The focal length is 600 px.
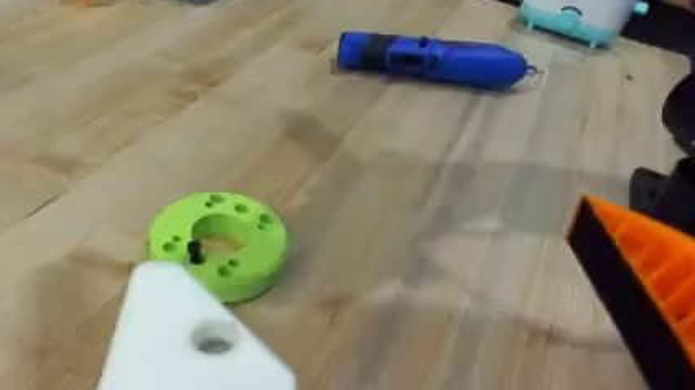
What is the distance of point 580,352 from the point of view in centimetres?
38.9

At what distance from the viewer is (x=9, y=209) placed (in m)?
0.38

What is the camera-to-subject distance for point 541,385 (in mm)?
361

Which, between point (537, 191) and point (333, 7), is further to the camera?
point (333, 7)

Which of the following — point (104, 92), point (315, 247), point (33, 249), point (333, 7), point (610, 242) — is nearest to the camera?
point (610, 242)

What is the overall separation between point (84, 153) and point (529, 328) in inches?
13.47

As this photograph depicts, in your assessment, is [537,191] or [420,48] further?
[420,48]

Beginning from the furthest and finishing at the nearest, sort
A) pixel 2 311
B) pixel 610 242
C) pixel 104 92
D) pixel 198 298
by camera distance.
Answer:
pixel 104 92, pixel 2 311, pixel 610 242, pixel 198 298

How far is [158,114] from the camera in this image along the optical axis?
1.662 feet

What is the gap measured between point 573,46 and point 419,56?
0.982 ft

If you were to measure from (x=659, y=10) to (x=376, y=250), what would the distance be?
4.174 ft

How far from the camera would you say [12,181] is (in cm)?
40.4

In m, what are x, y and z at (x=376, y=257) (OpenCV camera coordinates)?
(0.019, 0.043, 0.419)

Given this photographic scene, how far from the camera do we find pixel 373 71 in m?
0.65

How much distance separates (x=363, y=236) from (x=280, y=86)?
22.0 centimetres

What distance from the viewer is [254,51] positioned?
0.64 metres

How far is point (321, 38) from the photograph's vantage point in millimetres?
697

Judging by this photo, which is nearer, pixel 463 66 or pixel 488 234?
pixel 488 234

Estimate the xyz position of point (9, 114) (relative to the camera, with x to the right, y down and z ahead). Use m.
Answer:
(-0.275, -0.066, 0.465)

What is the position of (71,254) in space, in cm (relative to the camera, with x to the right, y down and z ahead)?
(-17.4, 3.7, 36.4)

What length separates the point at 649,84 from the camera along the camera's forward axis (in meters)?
0.77

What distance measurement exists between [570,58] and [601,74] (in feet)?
0.15

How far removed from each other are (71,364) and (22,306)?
0.170ft
